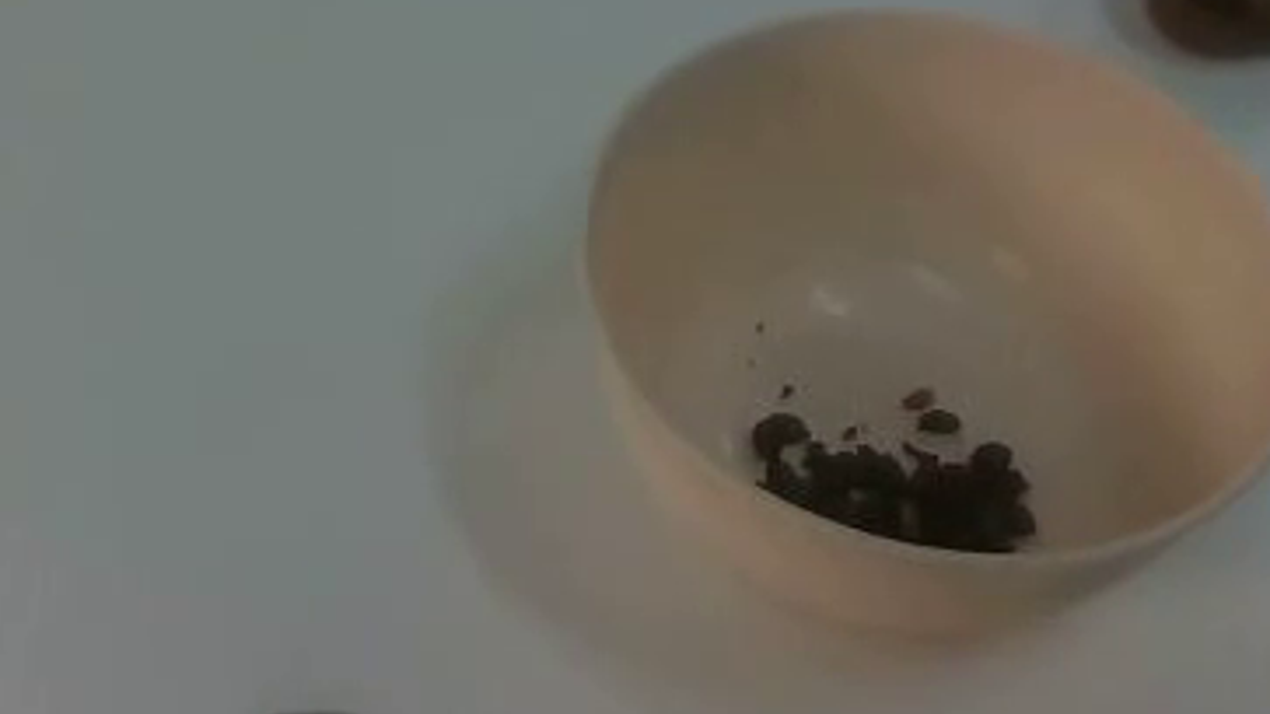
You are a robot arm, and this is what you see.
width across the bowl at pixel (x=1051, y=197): 0.144 m.
